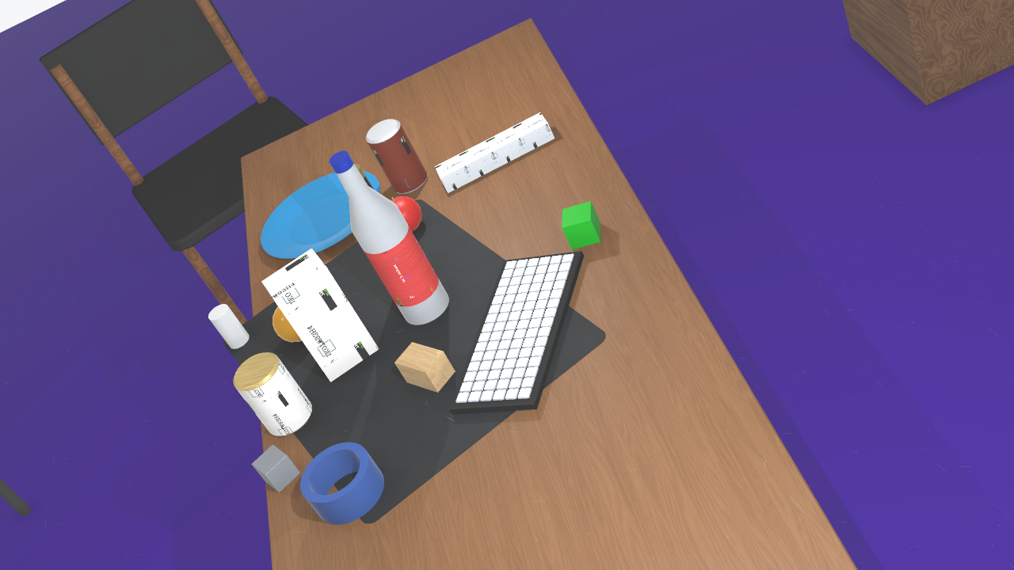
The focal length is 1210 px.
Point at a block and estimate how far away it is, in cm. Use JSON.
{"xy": [425, 366], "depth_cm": 170.8}
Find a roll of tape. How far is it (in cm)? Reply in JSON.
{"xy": [351, 495], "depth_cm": 157.7}
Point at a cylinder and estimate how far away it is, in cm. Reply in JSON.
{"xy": [228, 326], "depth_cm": 196.9}
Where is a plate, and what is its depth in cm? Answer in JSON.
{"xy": [310, 218], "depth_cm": 220.4}
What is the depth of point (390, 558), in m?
1.527
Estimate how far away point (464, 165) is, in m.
2.076
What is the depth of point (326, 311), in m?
1.777
